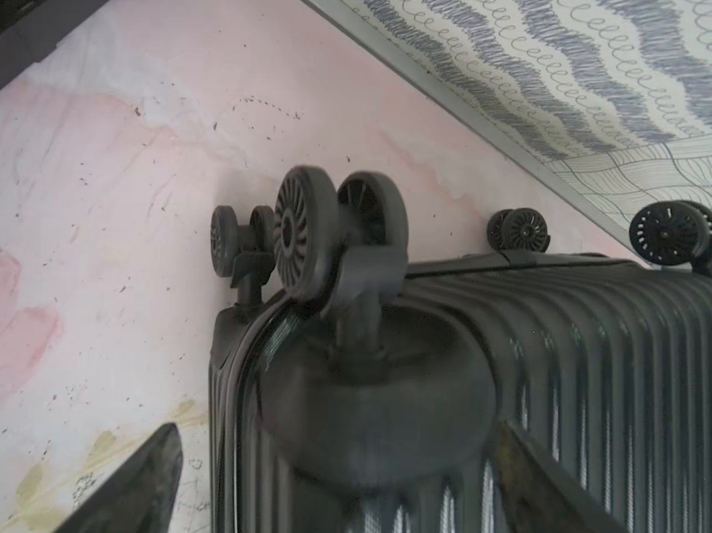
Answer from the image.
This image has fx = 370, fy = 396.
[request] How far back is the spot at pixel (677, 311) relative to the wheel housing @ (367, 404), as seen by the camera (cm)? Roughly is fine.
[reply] roughly 11 cm
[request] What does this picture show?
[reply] It shows a dark ribbed suitcase with black wheels against a pink and white marbled surface, with a patterned material in the upper right corner.
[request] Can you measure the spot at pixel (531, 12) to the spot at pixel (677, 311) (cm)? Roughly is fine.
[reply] roughly 25 cm
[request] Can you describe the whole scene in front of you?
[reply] A dark, ribbed hard-shell suitcase is in view with its black double wheels sticking up. Behind it is a pale pink and white surface with small dark marks, and a patterned area with wavy blue-grey stripes and scribbled lines fills the upper right. Blurry dark gripper fingers show at the bottom edge.
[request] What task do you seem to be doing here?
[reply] I seem to be reaching toward a wheel on a suitcase, though the exact goal isn't clear.
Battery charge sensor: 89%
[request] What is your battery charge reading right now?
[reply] 89%
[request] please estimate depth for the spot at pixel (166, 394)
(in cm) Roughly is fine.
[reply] roughly 29 cm
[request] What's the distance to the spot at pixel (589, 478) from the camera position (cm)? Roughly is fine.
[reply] roughly 19 cm
